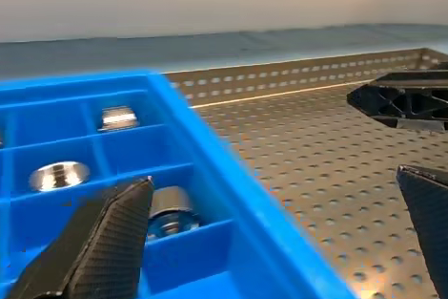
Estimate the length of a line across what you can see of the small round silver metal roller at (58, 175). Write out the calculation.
True span ≈ 3.3 cm
Edge pixels: (29, 181), (87, 170)
Span in the image = √((87 − 29)² + (181 − 170)²) = 59 px
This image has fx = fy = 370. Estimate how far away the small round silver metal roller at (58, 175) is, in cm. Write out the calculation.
Depth = focal length × true span / span in the image = 370 × 3.3 / 59 = 20.7 cm
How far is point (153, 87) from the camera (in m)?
0.290
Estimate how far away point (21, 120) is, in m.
0.258
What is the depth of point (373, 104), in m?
0.268
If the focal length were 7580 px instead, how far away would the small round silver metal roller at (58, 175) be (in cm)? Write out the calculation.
Depth = focal length × true span / span in the image = 7580 × 3.3 / 59 = 424.0 cm
